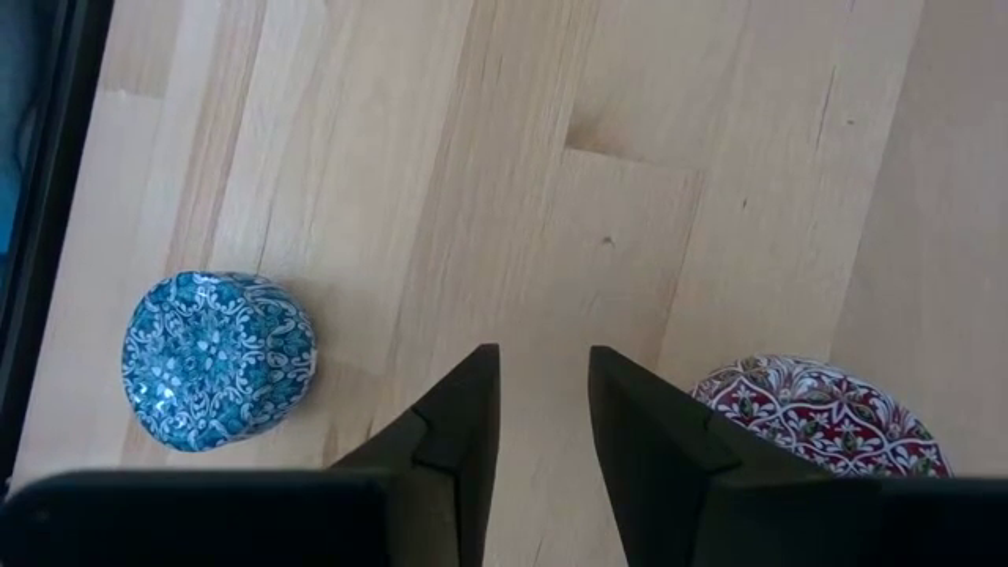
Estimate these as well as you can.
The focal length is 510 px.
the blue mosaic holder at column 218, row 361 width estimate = 0.06m
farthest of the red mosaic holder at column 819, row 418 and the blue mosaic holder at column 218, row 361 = the blue mosaic holder
